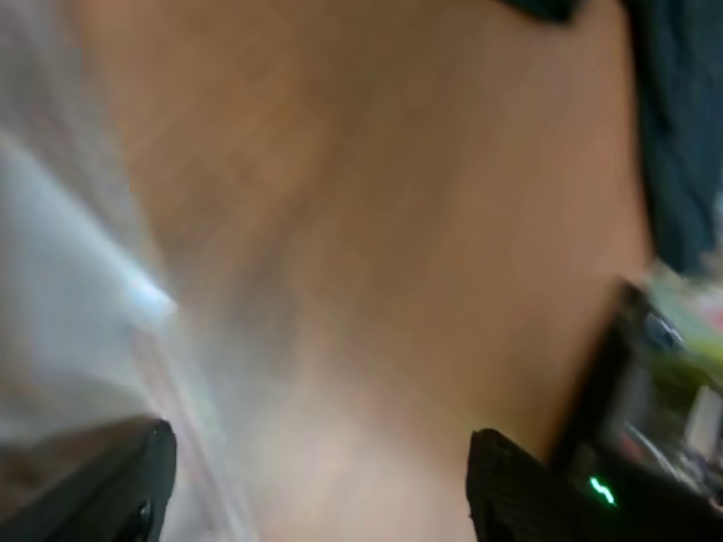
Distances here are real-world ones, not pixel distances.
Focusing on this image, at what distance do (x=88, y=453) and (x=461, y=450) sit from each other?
187 mm

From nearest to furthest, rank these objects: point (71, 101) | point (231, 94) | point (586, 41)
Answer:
point (71, 101) → point (231, 94) → point (586, 41)

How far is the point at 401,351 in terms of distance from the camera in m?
0.191

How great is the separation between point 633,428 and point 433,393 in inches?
9.15

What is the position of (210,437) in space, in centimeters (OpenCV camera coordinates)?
(-4.2, 4.6, 13.2)

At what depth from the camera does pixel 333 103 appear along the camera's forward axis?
0.138 meters

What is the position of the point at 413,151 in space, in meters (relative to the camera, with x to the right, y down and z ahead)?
(0.017, -0.041, 0.169)

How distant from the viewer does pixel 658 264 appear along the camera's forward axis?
1.446ft

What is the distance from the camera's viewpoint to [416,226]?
0.587ft

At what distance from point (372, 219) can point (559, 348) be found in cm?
20.9

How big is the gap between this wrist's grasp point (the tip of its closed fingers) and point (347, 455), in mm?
92

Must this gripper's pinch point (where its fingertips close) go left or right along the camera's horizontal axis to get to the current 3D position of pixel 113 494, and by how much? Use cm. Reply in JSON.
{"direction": "left", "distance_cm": 2.7}

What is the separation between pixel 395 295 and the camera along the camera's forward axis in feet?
0.588

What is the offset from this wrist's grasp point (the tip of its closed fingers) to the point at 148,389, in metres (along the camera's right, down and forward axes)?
(-0.043, -0.005, 0.020)

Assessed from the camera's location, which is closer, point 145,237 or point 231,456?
point 145,237

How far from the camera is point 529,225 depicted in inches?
9.69

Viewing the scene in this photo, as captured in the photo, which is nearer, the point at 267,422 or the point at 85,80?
the point at 85,80

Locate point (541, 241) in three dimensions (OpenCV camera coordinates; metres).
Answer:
(0.093, -0.015, 0.261)

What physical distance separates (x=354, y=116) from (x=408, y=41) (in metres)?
0.033

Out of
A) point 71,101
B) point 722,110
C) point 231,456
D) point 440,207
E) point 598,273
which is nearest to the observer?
point 71,101

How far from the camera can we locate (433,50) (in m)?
0.164

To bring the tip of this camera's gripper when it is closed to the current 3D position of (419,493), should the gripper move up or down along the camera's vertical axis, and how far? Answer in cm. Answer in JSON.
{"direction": "down", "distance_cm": 6.8}

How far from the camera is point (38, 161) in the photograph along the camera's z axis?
8.8cm

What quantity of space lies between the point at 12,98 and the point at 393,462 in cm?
18.1

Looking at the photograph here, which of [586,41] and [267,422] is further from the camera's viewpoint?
[586,41]

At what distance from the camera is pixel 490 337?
244mm

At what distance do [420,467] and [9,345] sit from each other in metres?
0.179
